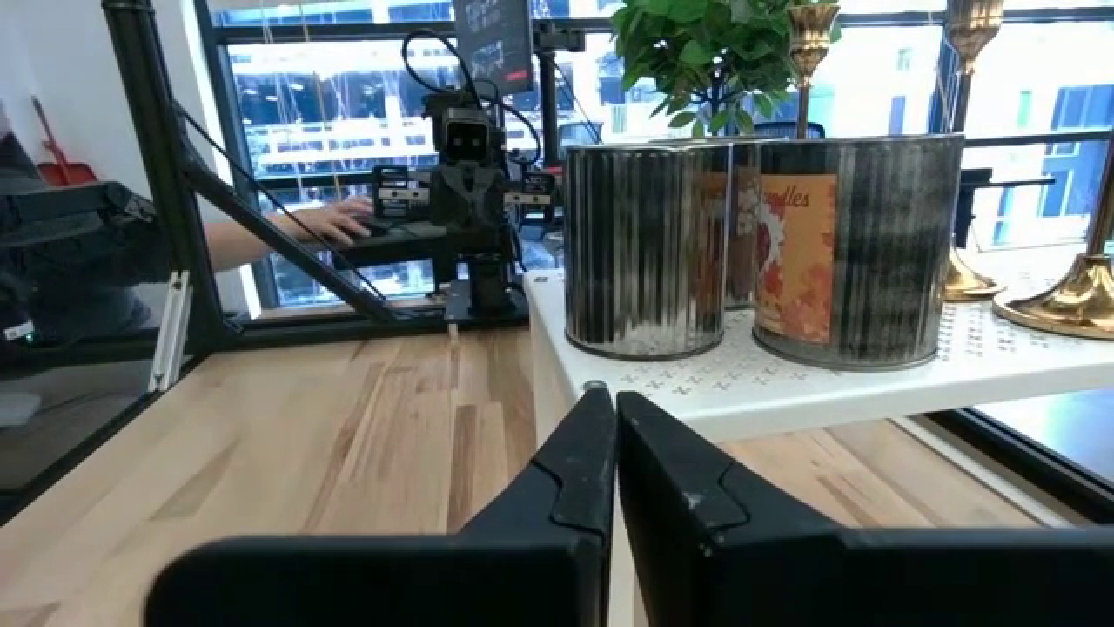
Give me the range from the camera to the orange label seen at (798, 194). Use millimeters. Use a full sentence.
The distance from the camera to the orange label seen at (798, 194) is 220 millimeters.

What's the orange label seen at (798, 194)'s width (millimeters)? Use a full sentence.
The width of the orange label seen at (798, 194) is 32 millimeters.

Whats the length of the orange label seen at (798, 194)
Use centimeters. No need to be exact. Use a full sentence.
Along its longest axis, the orange label seen at (798, 194) measures 7 centimeters.

